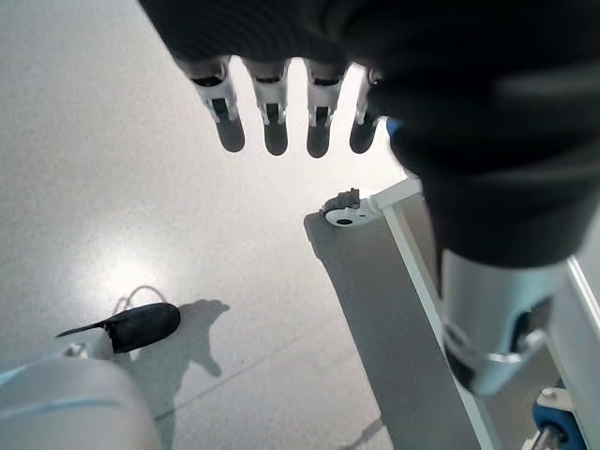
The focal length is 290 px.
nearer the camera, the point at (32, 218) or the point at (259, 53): The point at (259, 53).
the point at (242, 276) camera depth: 0.635 m.
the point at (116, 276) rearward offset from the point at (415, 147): 0.460 m.
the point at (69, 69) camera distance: 0.586 m.
